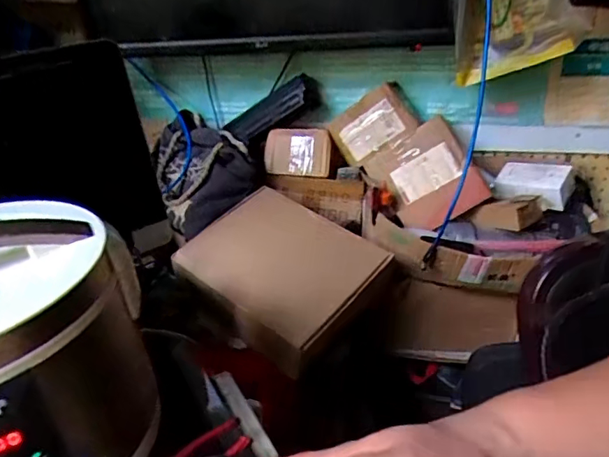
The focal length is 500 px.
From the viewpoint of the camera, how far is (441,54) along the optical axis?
1.004 meters

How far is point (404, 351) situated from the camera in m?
1.115

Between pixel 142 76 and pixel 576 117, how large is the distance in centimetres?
97.4

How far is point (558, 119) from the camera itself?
1020mm

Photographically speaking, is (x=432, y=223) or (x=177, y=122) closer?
(x=432, y=223)

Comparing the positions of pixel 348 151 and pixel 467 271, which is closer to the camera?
pixel 467 271

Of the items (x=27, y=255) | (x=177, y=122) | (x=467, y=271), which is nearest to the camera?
(x=27, y=255)

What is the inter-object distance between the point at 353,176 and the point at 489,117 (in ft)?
0.991

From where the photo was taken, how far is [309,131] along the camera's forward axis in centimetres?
111.0

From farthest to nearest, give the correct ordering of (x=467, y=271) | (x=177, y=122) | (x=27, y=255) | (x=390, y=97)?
(x=177, y=122)
(x=390, y=97)
(x=467, y=271)
(x=27, y=255)

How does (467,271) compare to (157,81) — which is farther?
(157,81)

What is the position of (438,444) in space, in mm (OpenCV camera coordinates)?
(79, 127, 297)

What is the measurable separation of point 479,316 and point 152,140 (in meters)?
0.831

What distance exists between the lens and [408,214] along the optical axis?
101.6cm

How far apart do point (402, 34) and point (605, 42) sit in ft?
1.214

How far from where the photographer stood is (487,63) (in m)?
0.907

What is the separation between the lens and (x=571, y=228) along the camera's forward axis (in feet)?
3.251

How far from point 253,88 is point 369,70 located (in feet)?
0.876

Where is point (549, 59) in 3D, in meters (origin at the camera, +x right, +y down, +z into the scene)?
(0.439, -0.302, 0.905)

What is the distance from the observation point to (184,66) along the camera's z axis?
1183 mm

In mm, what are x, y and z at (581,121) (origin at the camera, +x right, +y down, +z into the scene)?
(559, -215, 1019)

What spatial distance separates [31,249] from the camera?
1.528 feet

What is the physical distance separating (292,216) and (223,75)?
1.293 feet
